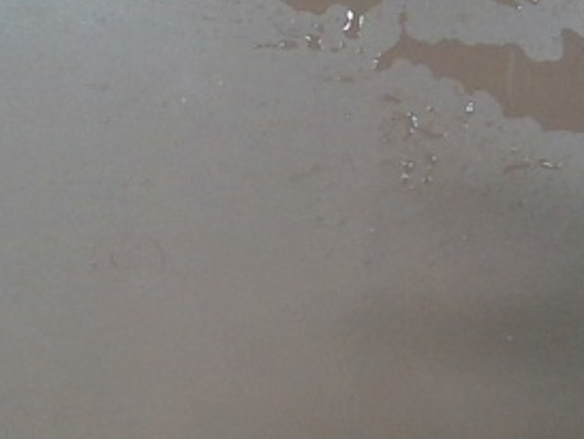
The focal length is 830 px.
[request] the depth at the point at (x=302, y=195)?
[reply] Approximately 60.2cm.
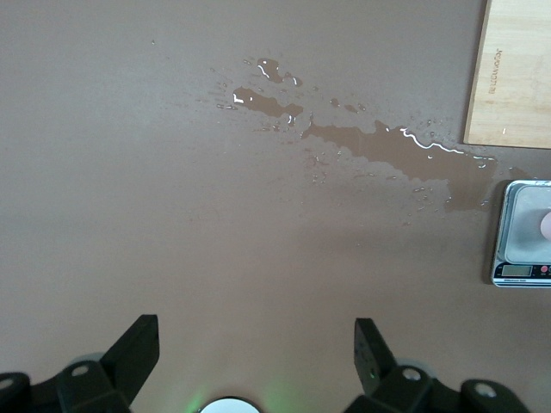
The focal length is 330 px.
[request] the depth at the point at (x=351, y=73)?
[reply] Approximately 56.3cm.
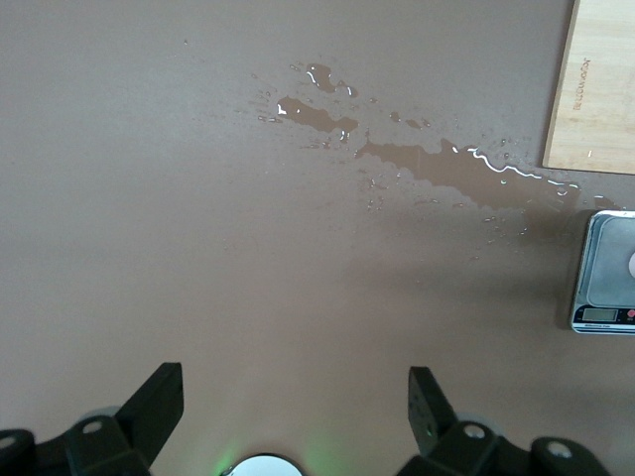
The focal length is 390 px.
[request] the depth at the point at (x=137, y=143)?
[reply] Approximately 57.8cm.
